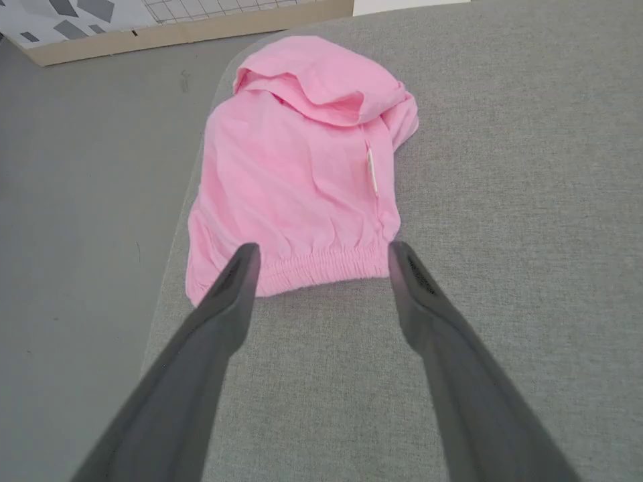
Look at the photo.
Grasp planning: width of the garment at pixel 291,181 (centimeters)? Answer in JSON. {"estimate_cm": 13.0}
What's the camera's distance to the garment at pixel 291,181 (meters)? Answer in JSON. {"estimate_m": 0.200}
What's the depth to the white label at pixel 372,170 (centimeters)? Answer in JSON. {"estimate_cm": 19.6}
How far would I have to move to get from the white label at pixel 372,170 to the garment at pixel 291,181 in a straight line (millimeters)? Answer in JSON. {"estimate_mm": 49}
